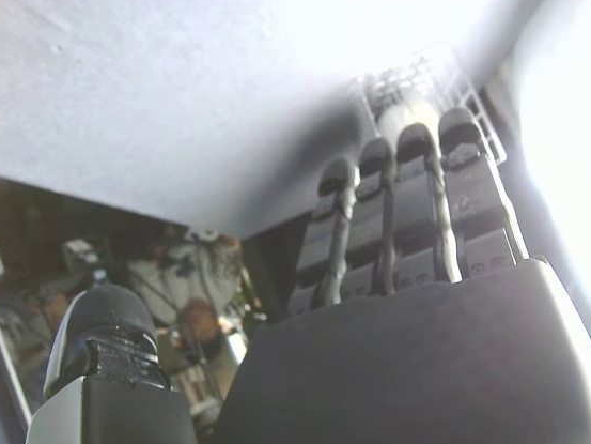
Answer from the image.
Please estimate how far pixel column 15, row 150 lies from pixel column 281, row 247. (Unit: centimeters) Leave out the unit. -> 72.8
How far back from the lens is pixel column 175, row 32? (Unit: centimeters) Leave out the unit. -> 26.4
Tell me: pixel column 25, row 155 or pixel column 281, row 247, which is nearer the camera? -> pixel column 25, row 155
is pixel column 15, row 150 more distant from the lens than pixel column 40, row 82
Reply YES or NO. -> YES
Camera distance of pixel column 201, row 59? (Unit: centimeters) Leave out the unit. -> 29.9
